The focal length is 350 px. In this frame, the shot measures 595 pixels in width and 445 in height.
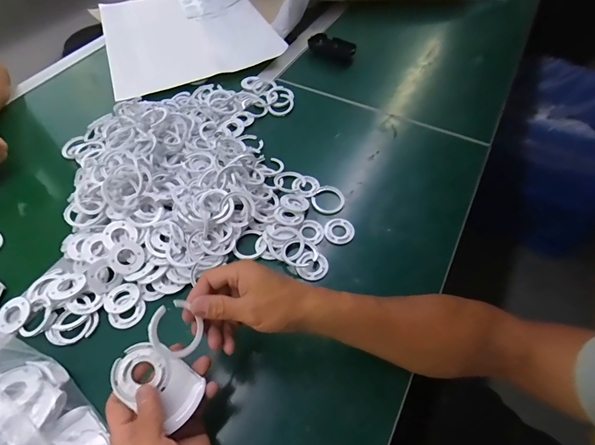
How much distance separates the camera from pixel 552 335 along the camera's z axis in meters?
0.349

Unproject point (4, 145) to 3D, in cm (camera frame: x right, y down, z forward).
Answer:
(-47.2, -12.4, 56.0)

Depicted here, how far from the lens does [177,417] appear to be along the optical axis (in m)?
0.324

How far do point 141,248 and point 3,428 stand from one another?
0.226 m

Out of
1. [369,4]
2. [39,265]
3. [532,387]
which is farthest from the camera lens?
[369,4]

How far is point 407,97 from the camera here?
1.110m

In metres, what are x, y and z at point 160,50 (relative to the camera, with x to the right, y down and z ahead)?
(-0.365, -0.460, 0.927)

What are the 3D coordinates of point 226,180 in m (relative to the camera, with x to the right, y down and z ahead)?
(-0.103, -0.061, 0.508)

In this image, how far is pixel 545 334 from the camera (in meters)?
0.353

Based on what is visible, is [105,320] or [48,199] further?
[48,199]

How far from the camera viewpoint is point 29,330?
429mm

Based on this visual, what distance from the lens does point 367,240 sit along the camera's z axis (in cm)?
50.4

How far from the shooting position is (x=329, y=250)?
49.9 centimetres

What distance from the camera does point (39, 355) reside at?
1.299ft

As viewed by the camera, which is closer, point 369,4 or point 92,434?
point 92,434

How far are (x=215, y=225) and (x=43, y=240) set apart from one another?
39.8 centimetres

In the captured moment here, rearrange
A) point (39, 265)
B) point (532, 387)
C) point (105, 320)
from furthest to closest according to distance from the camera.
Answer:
point (39, 265), point (105, 320), point (532, 387)

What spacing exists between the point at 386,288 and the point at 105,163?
1.435 feet

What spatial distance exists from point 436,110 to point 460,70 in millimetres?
149

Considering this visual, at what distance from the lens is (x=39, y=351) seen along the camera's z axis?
41.4 cm

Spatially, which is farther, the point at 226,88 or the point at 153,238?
the point at 226,88

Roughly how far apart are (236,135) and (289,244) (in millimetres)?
252

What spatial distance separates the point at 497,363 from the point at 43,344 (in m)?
0.516
